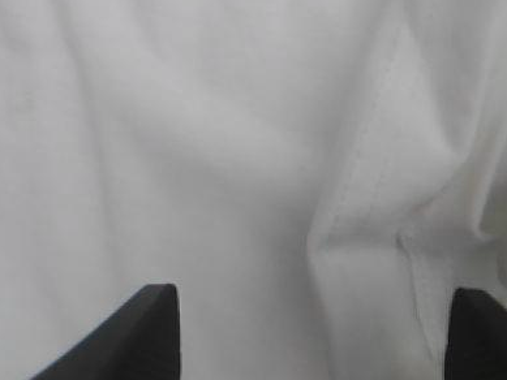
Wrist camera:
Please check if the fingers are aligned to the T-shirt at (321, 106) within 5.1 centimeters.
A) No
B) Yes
B
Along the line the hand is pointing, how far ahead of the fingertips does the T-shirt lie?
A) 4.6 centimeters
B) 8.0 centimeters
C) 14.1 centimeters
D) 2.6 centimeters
A
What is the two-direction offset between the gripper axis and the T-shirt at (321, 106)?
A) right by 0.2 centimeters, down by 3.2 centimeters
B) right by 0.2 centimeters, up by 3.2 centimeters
B
